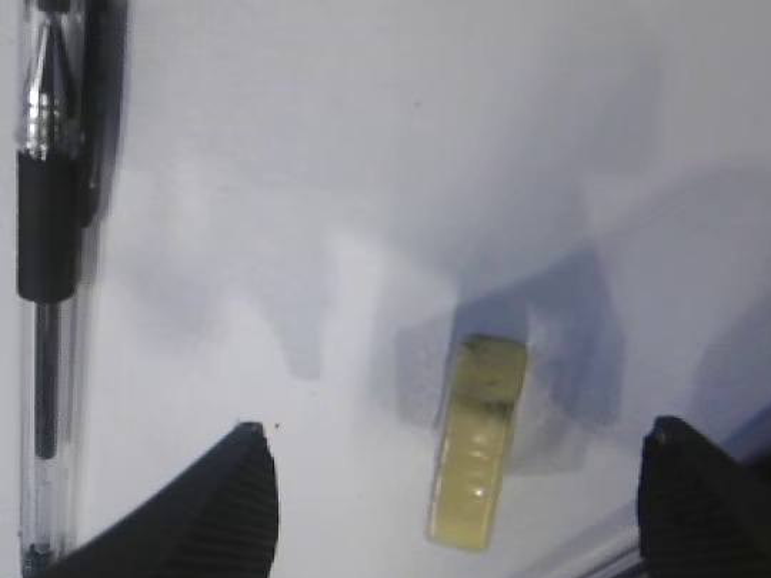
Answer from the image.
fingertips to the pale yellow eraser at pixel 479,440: 0.007 m
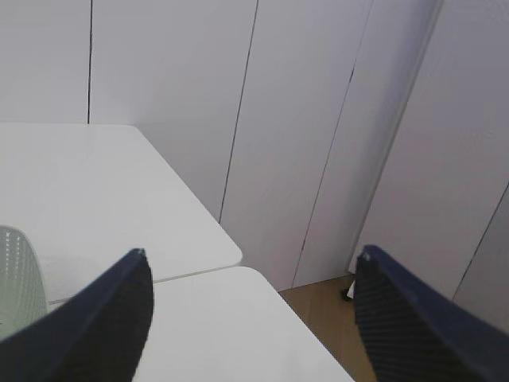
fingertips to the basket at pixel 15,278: 0.346 m
